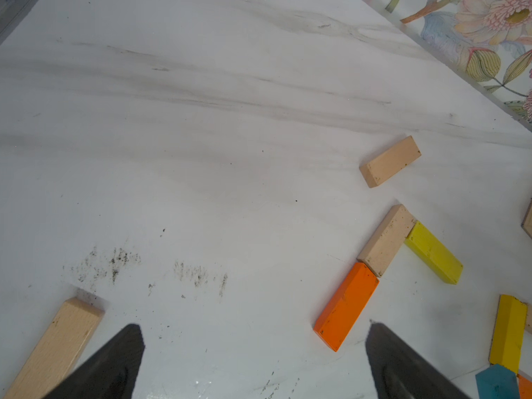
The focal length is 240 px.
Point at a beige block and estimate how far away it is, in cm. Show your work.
Position in the image: (379, 251)
Endpoints: (375, 230), (399, 247)
Size in pixels = sqrt((399 - 375)^2 + (247 - 230)^2) = 29 px
True size ≈ 3.3 cm
Depth = focal length * true size / size in pixels = 240 * 3.3 / 29 = 27.3 cm
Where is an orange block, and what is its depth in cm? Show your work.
Position in the image: (346, 304)
Endpoints: (323, 340), (369, 269)
Size in pixels = sqrt((369 - 323)^2 + (340 - 269)^2) = 85 px
True size ≈ 8.8 cm
Depth = focal length * true size / size in pixels = 240 * 8.8 / 85 = 24.8 cm
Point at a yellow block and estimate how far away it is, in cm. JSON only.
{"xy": [421, 241], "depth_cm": 29.1}
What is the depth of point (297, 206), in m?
0.268
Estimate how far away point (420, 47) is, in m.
0.367
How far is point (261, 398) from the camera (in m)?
0.227
